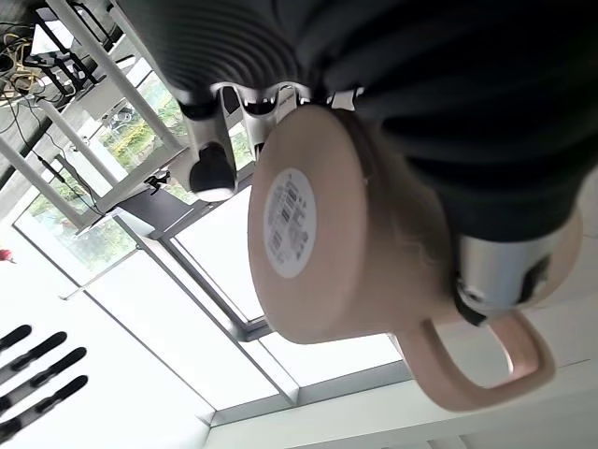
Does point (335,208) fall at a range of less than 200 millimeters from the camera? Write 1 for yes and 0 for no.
1
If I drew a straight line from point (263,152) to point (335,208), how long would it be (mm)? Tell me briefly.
Measured in 3D, the distance from point (263,152) to point (335,208) is 44 millimeters.
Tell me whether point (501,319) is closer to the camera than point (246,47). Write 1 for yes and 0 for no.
0
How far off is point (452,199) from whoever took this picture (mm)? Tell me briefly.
The estimated depth of point (452,199) from the camera is 64 millimeters.
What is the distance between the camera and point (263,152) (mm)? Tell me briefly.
From where the picture was taken, point (263,152) is about 110 millimeters away.
